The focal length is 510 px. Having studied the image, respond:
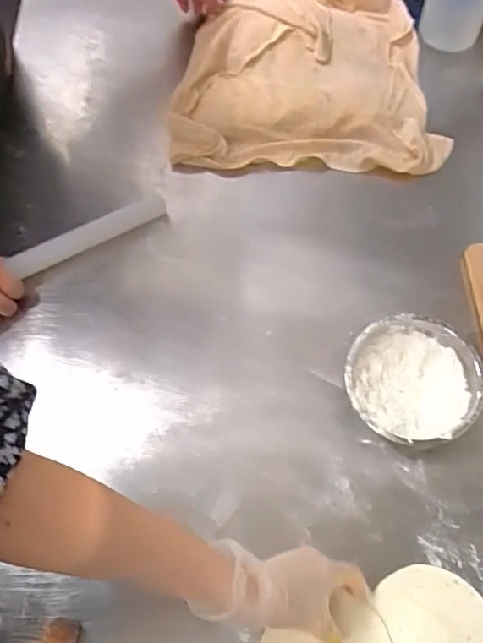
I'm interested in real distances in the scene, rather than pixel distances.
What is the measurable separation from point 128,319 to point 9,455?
1.087 ft

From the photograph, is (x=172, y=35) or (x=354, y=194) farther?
(x=172, y=35)

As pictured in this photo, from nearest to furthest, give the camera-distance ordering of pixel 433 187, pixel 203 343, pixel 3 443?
1. pixel 3 443
2. pixel 203 343
3. pixel 433 187

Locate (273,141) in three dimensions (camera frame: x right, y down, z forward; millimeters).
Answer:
(48, -239, 744)

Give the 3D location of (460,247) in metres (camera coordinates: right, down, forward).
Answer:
(0.291, -0.093, 0.672)

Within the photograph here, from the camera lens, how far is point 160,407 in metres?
0.58

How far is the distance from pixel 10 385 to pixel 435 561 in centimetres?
43.4

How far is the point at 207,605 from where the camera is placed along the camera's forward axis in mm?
395

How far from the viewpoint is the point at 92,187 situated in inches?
29.73

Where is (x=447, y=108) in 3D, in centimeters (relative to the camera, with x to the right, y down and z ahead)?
(37.4, -37.5, 95.4)

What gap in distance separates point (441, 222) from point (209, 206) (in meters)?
0.31

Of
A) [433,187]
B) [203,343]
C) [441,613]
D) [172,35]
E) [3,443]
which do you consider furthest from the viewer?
[172,35]

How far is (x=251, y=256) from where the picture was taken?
69.0 cm

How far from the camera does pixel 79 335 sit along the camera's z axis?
2.086ft

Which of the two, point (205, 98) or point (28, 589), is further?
point (205, 98)

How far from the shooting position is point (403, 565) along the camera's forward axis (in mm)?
489

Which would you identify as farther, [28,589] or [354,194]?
[354,194]

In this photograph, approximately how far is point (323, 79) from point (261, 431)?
19.83 inches

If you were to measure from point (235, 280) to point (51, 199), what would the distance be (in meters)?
0.28

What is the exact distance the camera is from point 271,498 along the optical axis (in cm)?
54.2

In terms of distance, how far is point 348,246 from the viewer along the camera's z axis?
68.9cm

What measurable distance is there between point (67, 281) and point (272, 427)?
0.31 meters

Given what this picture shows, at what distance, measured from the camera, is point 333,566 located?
1.466 feet
